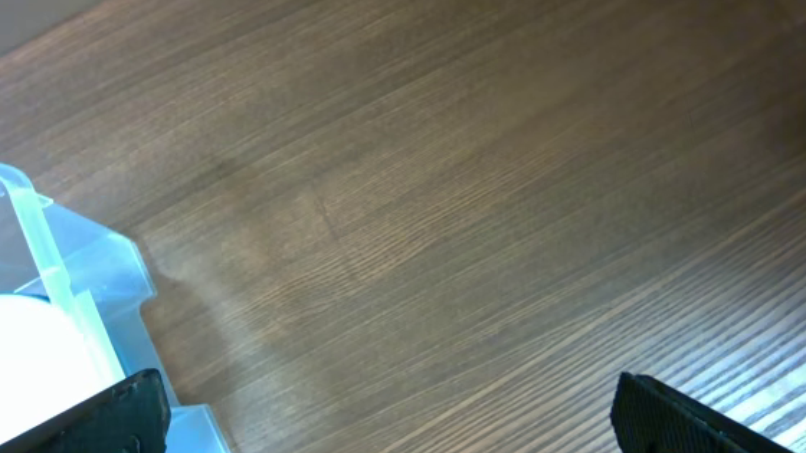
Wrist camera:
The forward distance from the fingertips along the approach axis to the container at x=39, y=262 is 17cm.
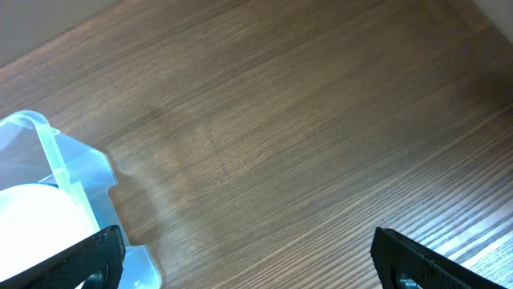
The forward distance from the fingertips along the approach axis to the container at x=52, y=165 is 17cm.
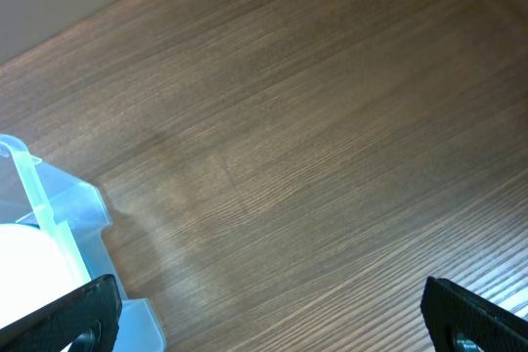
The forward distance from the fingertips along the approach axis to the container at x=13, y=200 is 24cm.
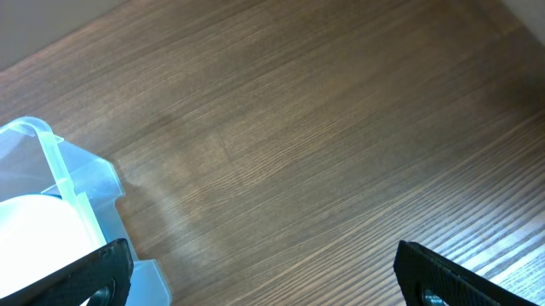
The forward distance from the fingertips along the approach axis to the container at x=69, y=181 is 17cm.
